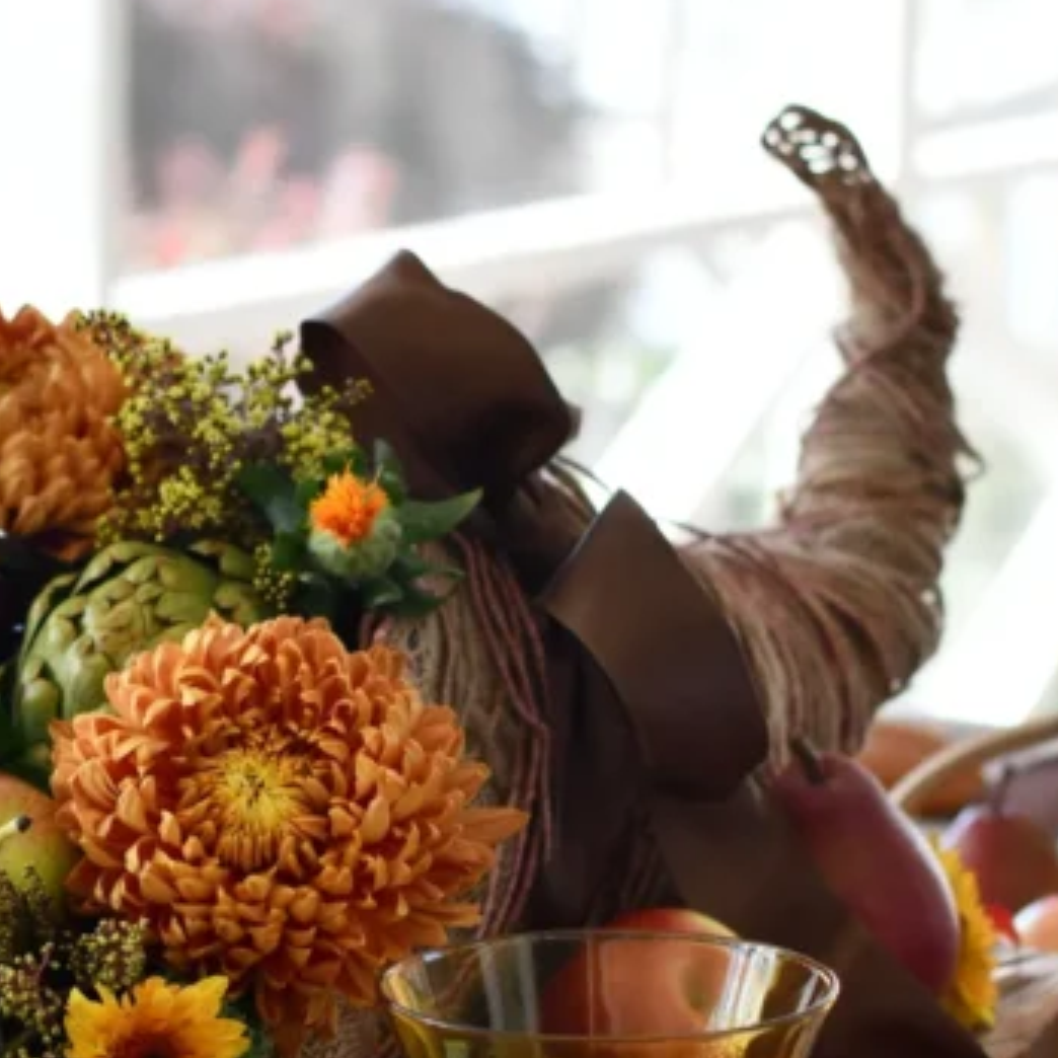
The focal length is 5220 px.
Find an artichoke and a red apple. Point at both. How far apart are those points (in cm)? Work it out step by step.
Artichoke: at (120, 621), depth ≈ 130.2 cm
Red apple: at (877, 864), depth ≈ 144.8 cm
Gap across the image ≈ 21.3 cm
Depth gap = 144.8 - 130.2 = 14.6 cm
Distance = √(gap across the image² + depth gap²) = √(21.3² + 14.6²) = 25.8 cm
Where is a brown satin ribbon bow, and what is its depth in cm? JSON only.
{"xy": [688, 798], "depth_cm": 136.6}
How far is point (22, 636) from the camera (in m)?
1.351
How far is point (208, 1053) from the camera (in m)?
1.228
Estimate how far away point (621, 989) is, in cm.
115.7
